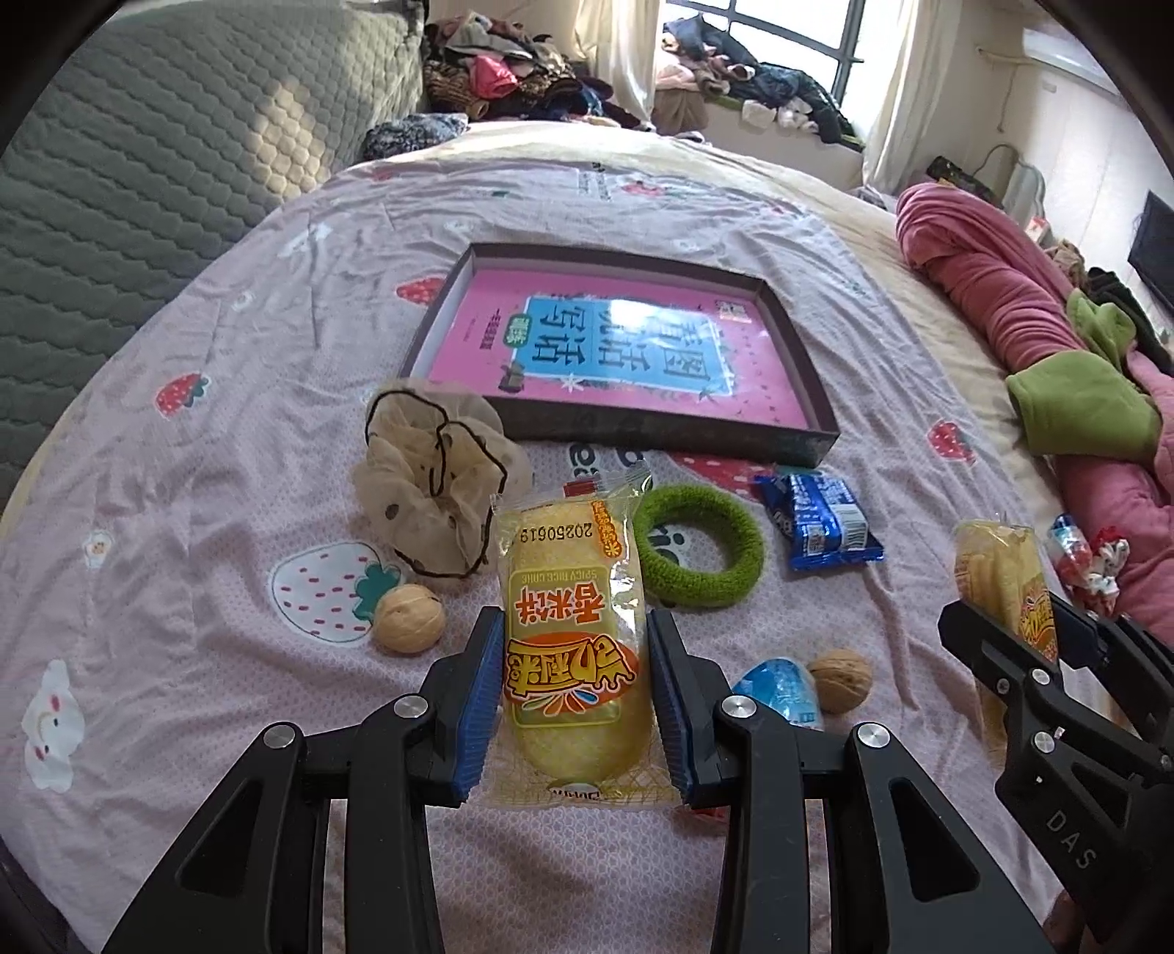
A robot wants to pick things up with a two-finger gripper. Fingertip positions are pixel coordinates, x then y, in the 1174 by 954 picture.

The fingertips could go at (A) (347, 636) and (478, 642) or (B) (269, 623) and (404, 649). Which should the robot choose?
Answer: A

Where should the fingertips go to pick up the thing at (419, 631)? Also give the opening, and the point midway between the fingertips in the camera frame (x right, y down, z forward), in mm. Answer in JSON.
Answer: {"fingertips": [[353, 621], [474, 626]], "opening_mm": 61, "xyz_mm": [-80, 57, 199]}

